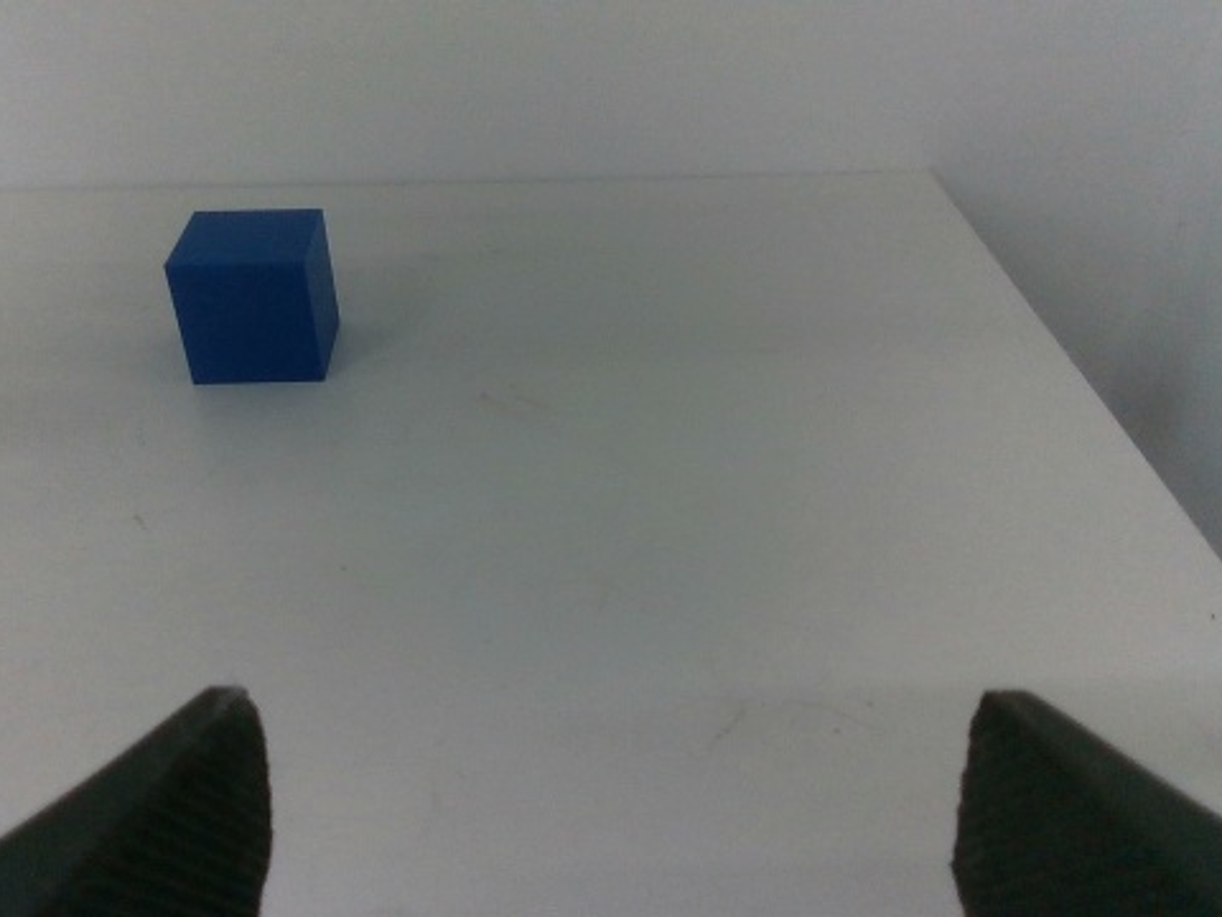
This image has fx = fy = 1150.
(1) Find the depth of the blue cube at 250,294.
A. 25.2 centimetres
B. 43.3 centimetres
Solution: B.
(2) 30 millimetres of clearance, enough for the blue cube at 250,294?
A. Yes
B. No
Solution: B.
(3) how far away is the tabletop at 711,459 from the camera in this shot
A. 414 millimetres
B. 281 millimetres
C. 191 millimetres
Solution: A.
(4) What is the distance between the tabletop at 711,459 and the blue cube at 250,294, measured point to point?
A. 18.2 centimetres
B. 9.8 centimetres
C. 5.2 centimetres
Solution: A.
